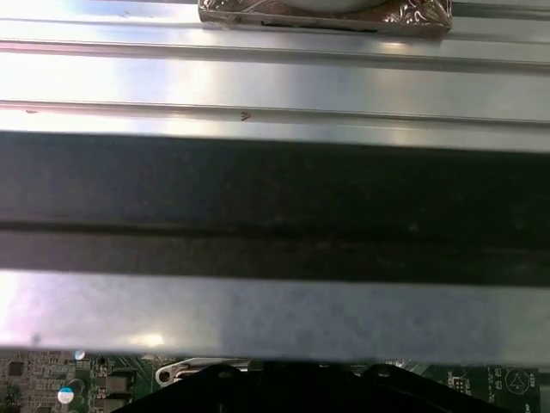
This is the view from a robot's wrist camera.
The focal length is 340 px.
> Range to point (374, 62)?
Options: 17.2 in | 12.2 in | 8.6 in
8.6 in
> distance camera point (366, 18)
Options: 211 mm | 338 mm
211 mm
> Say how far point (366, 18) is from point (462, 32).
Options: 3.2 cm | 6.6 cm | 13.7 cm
6.6 cm
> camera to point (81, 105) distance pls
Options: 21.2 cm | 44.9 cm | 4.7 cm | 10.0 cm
21.2 cm
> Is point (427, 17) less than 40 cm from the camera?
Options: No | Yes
Yes
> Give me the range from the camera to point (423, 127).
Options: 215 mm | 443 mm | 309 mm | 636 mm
215 mm
